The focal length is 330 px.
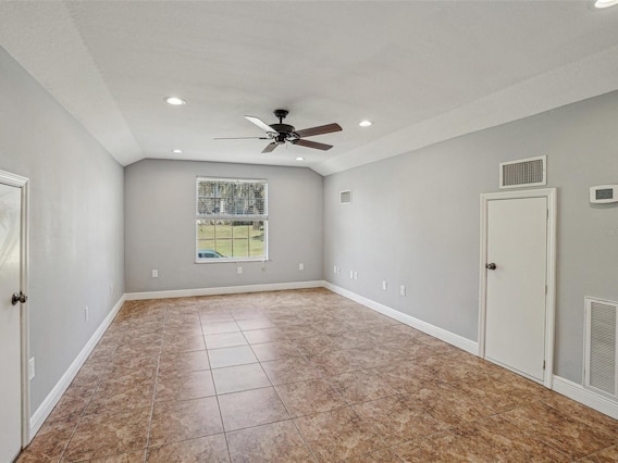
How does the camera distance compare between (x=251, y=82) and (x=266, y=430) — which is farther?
(x=251, y=82)

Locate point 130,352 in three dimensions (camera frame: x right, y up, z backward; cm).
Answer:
(-200, -135, -356)

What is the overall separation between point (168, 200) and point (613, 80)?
20.0 feet

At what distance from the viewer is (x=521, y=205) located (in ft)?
10.6

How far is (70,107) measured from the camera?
283 cm

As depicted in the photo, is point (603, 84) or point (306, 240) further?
point (306, 240)

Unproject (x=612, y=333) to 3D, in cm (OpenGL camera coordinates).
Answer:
(230, -78, -258)

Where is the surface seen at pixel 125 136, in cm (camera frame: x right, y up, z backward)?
(-244, 126, -423)

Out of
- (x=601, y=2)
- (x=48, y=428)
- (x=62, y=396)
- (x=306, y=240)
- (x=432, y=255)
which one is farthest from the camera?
(x=306, y=240)

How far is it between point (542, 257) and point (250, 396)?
2875mm

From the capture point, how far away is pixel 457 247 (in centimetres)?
395

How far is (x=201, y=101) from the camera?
3189 millimetres

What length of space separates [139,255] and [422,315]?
4.92 metres

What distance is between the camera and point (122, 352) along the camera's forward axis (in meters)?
3.55

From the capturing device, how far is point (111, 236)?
477cm

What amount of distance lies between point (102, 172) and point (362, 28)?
3.79 metres

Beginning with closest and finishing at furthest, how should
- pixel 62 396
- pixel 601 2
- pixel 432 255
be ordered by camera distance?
pixel 601 2 < pixel 62 396 < pixel 432 255

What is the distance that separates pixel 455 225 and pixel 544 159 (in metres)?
1.17

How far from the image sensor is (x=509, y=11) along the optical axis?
1891 millimetres

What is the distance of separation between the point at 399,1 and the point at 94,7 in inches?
65.7

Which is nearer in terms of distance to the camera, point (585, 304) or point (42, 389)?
point (42, 389)

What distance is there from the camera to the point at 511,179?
3.31 m

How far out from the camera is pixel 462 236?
12.7ft
